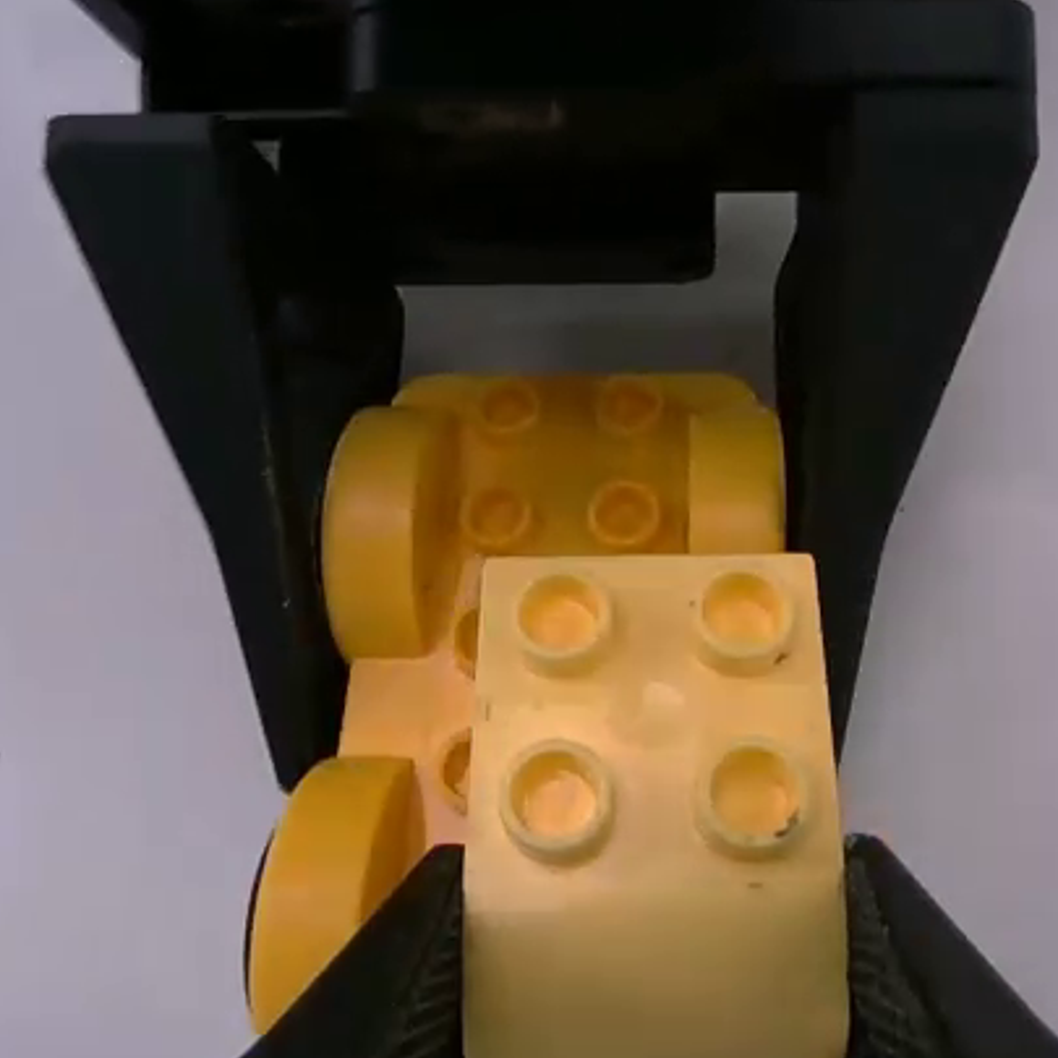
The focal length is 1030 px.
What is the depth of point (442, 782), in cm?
10.7
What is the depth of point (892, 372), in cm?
10.4
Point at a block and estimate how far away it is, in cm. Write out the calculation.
Position in the image: (651, 876)
Edge pixels: (468, 839), (838, 833)
Span in the image = √((838 - 468)² + (839 - 833)²) = 370 px
Actual span ≈ 3.2 cm
Distance = focal length · actual span / span in the image = 1030 · 3.2 / 370 = 8.9 cm
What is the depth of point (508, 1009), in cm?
8.4
